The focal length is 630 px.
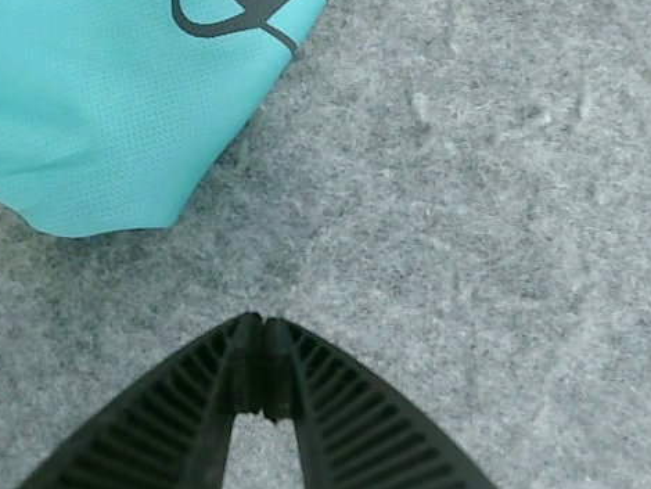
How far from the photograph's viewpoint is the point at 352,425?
98mm

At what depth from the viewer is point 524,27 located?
21.0cm

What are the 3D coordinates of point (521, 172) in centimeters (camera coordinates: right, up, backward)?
(6.3, 2.3, -20.0)

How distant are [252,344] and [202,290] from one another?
78 millimetres

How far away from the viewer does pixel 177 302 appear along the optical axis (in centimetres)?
19.3

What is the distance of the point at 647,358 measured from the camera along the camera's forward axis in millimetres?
190

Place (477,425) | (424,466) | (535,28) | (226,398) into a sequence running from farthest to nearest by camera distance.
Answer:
1. (535,28)
2. (477,425)
3. (226,398)
4. (424,466)

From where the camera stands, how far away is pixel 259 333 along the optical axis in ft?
0.410

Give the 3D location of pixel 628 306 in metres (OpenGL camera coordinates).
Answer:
(0.092, -0.019, -0.192)

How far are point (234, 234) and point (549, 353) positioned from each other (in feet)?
0.334

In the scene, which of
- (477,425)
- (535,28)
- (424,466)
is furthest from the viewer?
(535,28)

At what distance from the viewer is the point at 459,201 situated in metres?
0.199

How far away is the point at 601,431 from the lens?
18.6 cm

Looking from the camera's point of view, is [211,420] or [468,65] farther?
[468,65]

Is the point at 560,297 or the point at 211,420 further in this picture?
the point at 560,297

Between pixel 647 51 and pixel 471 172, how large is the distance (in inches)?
2.92

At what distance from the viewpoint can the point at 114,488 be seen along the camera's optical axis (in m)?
0.085

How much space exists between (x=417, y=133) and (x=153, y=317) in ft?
0.332

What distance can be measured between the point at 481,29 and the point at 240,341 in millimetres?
147

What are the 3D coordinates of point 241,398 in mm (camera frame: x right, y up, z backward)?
(-15, -28, -117)

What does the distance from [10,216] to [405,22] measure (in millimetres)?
143

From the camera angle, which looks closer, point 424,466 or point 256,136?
point 424,466

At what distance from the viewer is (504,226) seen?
0.197m
